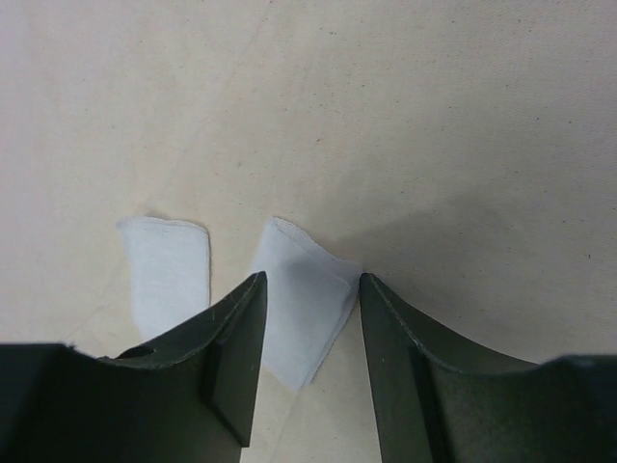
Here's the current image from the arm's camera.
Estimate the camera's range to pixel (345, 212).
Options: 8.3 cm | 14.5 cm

14.5 cm

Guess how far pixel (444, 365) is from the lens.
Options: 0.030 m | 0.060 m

0.060 m

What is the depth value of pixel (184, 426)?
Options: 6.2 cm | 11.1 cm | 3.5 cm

6.2 cm

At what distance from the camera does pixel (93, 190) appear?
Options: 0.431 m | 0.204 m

0.204 m

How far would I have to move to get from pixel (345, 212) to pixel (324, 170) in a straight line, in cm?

1.8 cm

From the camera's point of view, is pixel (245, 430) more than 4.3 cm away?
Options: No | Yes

Yes

